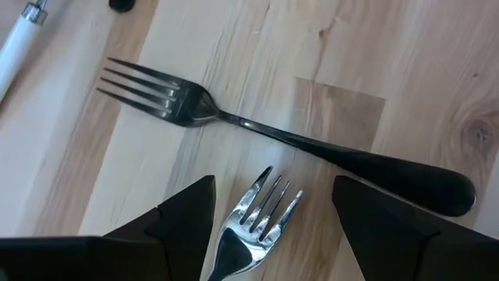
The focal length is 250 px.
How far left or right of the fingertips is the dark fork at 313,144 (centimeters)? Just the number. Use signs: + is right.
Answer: +1.5
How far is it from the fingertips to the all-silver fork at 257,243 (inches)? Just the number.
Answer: 1.0
